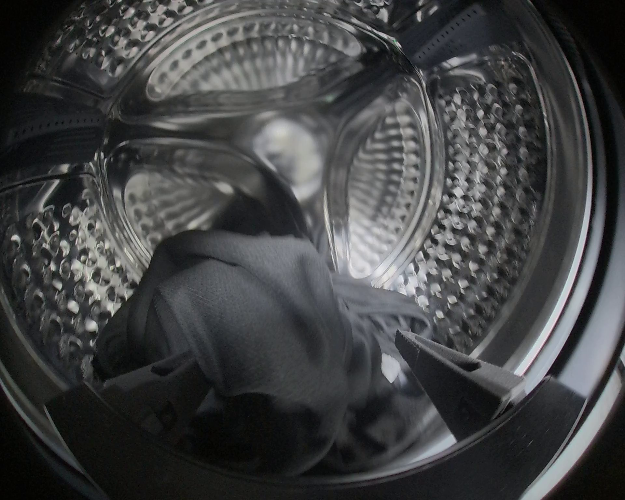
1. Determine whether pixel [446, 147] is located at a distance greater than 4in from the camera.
yes
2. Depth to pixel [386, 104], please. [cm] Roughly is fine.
around 15cm
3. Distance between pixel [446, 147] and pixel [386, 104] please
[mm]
around 114mm
